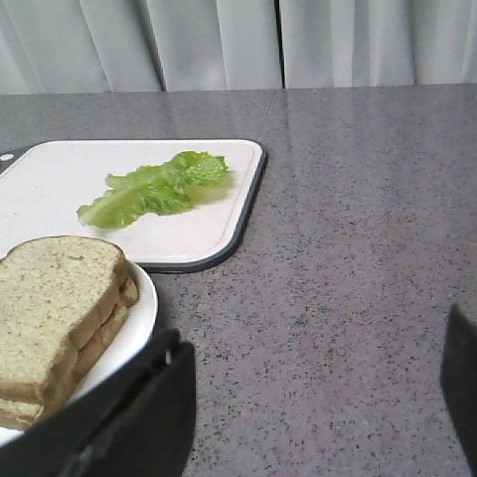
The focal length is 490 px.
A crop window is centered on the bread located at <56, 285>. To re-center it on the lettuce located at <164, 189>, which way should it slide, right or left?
right
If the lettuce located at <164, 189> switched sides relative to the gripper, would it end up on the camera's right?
yes
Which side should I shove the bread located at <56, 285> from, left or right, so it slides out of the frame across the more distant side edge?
left
